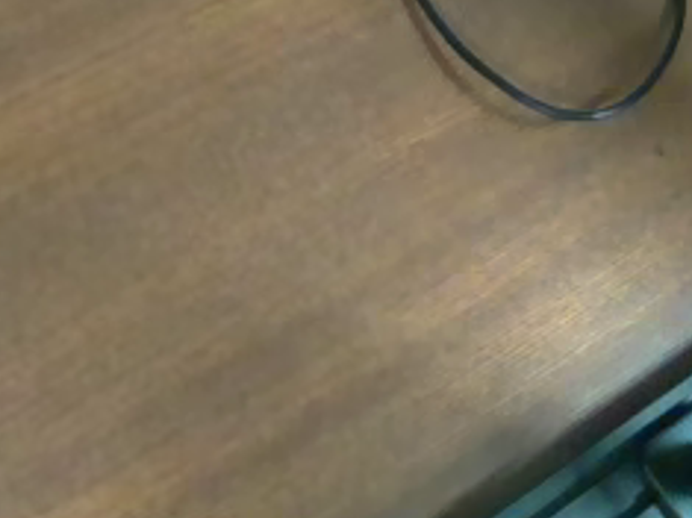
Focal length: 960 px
1. depth from camera for pixel x=643, y=178
(in meters) Roughly is fine. Just the number.
0.45
2. distance from camera to pixel x=407, y=316, in meters? Roughly is fine. Just the number.
0.42
3. If you stretched a string from pixel x=407, y=316 straight to pixel x=661, y=166, how long would it be, in meters? Roughly is fine. Just the number.
0.15
4. How long would a straight line from pixel x=664, y=301 to pixel x=643, y=178 be, in meters? Roughly is fine. Just the number.
0.06
